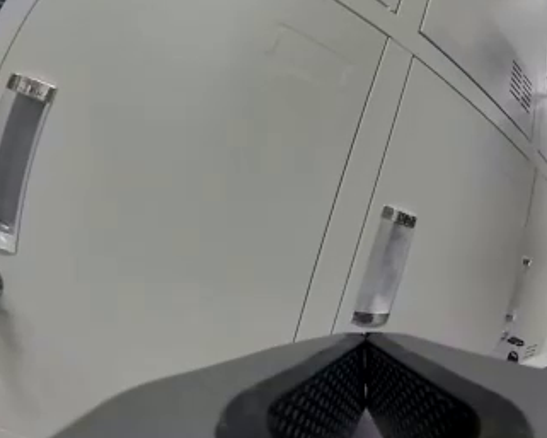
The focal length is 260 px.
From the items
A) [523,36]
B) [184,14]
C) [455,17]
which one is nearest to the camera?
[184,14]

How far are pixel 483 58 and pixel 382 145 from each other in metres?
0.21

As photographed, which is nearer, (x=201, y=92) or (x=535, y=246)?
(x=201, y=92)

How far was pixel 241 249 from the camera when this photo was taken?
7.08 inches

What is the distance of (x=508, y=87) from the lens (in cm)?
22.1

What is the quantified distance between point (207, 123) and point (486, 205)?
0.990 ft

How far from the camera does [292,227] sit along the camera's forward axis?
18.5cm

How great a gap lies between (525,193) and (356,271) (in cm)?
30.7

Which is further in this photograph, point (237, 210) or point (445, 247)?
point (445, 247)

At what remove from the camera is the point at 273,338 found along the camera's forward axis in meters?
0.19

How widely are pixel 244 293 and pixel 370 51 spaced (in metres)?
0.21

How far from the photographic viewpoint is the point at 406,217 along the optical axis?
0.676ft

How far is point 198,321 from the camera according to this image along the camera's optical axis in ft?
0.59

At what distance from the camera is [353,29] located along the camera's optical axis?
0.568ft

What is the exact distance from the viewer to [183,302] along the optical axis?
17.6cm

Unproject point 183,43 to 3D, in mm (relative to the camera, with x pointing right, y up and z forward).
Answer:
(-66, 111, 153)

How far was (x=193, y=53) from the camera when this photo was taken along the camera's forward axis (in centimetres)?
15.5

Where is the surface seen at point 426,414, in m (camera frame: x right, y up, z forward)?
(0.040, -0.061, 0.058)

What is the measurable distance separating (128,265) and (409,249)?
220 millimetres

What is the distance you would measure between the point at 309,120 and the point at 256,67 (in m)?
0.05

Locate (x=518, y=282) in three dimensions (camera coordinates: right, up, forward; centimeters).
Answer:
(36.7, -11.1, 27.3)

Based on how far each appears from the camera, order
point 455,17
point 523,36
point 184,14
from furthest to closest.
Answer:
point 523,36, point 455,17, point 184,14

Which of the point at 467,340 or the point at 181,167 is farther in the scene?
the point at 467,340
